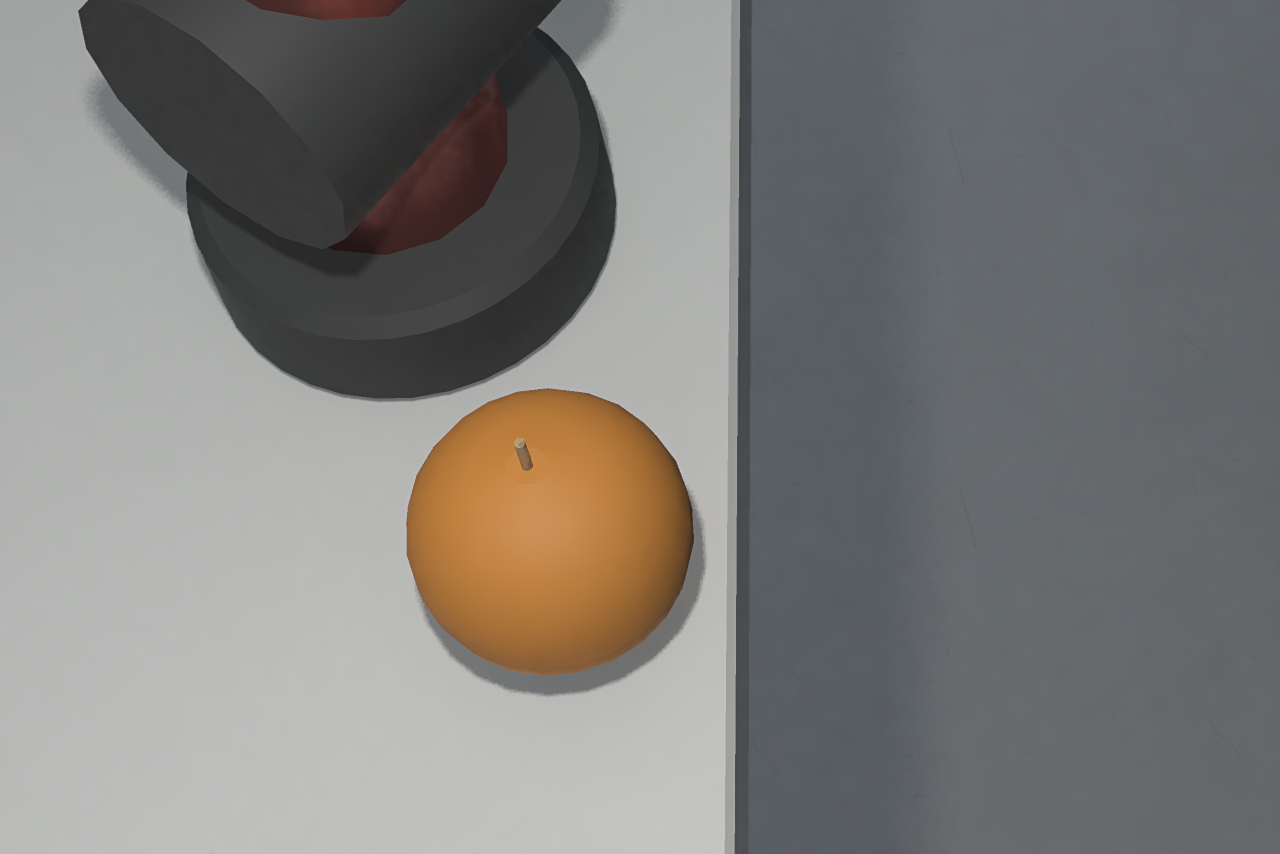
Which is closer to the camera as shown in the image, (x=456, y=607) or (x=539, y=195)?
(x=456, y=607)

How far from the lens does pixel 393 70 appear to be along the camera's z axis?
761 millimetres

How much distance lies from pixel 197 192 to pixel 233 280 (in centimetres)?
2.7

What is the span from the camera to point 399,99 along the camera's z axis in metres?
0.766

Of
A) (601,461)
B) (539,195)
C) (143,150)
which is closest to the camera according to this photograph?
(601,461)

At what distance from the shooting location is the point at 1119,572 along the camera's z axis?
1.803 meters

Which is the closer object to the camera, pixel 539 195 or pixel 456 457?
pixel 456 457

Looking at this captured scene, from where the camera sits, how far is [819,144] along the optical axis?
6.449 ft

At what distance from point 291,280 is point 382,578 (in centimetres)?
7.4

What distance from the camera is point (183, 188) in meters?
0.893

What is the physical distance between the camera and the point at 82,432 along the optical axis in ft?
2.821

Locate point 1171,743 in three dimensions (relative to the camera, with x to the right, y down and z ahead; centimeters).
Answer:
(26.5, 15.8, 175.1)

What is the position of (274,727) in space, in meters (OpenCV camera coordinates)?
(-0.085, 0.069, 0.811)

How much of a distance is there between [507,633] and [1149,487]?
3.597ft

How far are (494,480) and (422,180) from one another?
0.274 feet

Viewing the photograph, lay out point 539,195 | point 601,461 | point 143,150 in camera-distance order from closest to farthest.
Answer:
1. point 601,461
2. point 539,195
3. point 143,150

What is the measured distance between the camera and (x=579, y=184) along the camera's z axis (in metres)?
0.835

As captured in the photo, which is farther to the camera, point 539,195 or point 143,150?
point 143,150

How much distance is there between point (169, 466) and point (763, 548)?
1.006 m

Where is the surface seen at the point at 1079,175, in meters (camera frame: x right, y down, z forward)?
(0.242, -0.138, 1.930)

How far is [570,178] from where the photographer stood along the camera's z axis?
2.738ft

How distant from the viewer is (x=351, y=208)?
77.1 centimetres

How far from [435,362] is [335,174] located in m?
0.087
